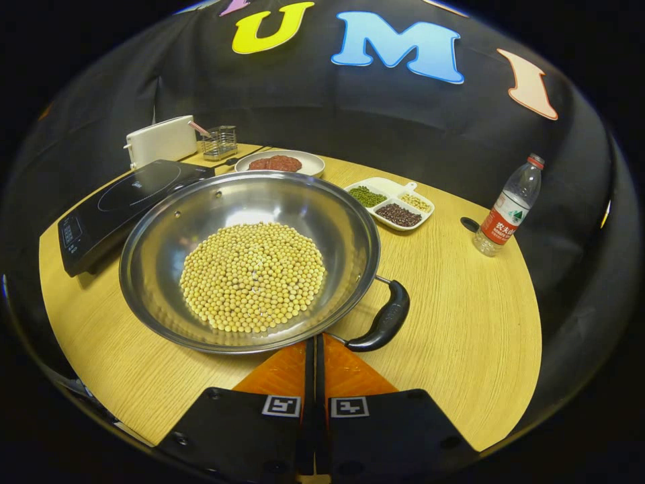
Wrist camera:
| viewer distance to pixel <263, 304> | 7.9 in |
| camera range to the white toaster located at <161, 140> | 16.9 in |
| the steel pot located at <250, 259> depth from viewpoint | 9.4 in |
| farther-by pixel <356, 171> vs pixel <487, 246> | 9.5 in |
| distance between the white toaster located at <161, 140> and the steel pot located at <250, 259> | 22.1 in |
| farther object (pixel <396, 231> | pixel <345, 331>) | pixel <396, 231> |
